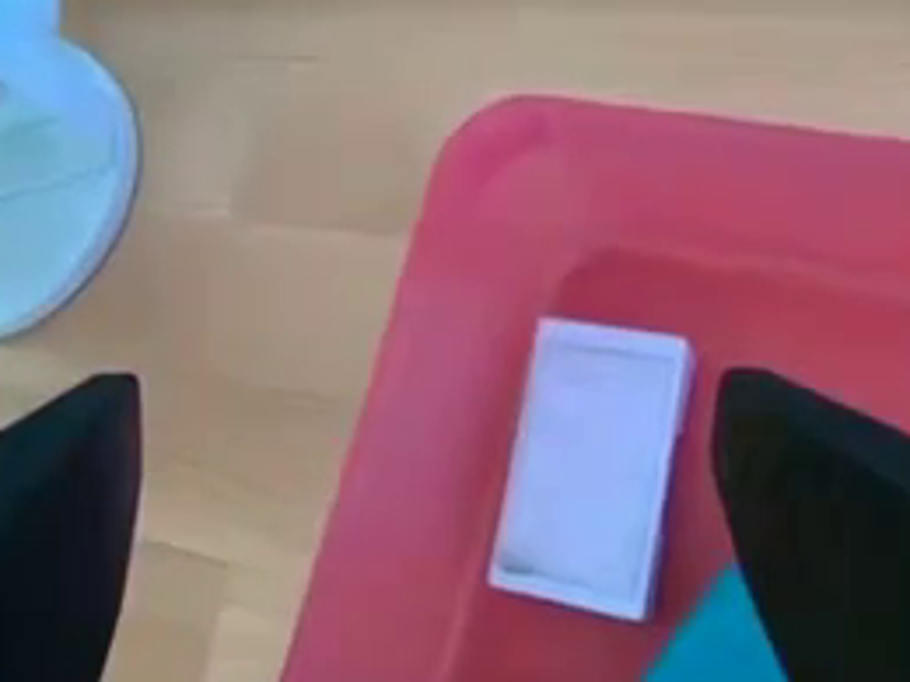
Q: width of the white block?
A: 34 millimeters
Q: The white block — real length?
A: 62 millimeters
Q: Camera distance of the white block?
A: 251 millimeters
